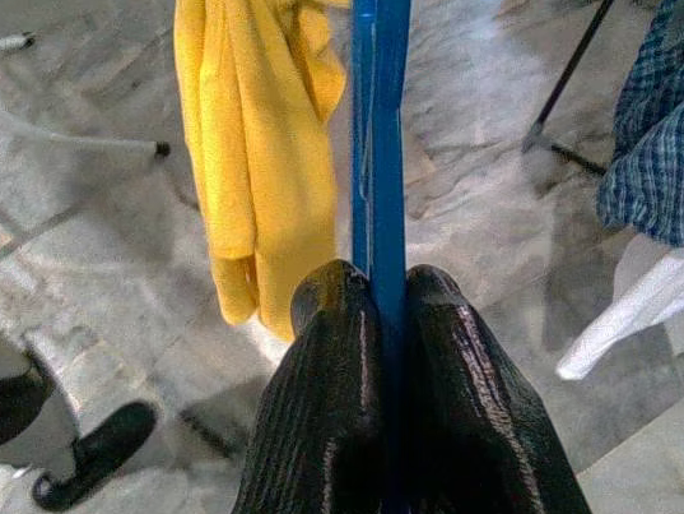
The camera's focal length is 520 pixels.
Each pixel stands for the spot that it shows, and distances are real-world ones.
<question>What is the direct line distance between the point at (149,491) and the point at (610,475)?</question>
<answer>690 mm</answer>
<question>Estimate the camera's range to the point at (71,259).</question>
<answer>904 mm</answer>
<question>The point at (15,89) vs the point at (610,475), which is nearer the lens?</question>
<answer>the point at (610,475)</answer>
